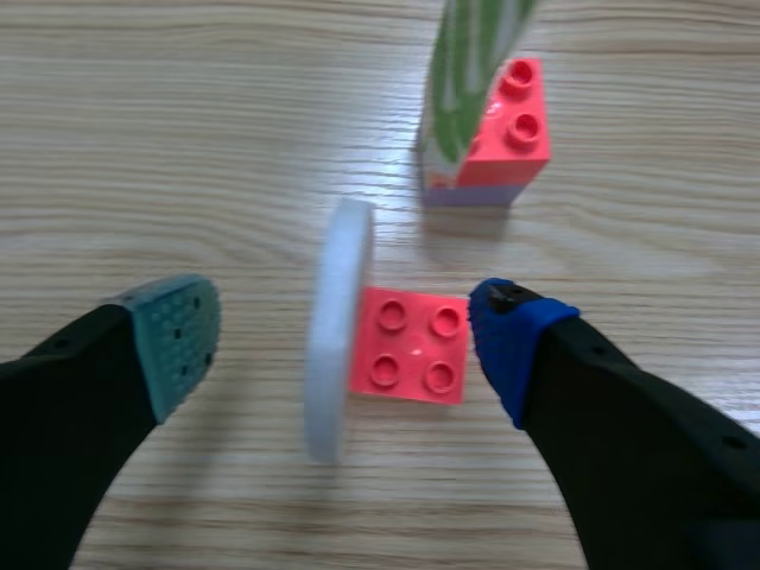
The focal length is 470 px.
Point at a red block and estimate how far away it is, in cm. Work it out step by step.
Pixel: (410, 353)
Edge pixels: (405, 397), (418, 294)
Size in pixels = √((418 − 405)² + (397 − 294)²) = 104 px
Real size ≈ 3.2 cm
Depth = focal length × real size / size in pixels = 470 × 3.2 / 104 = 14.5 cm
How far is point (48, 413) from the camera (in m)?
0.079
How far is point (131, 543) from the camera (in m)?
0.148
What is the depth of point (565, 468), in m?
0.095
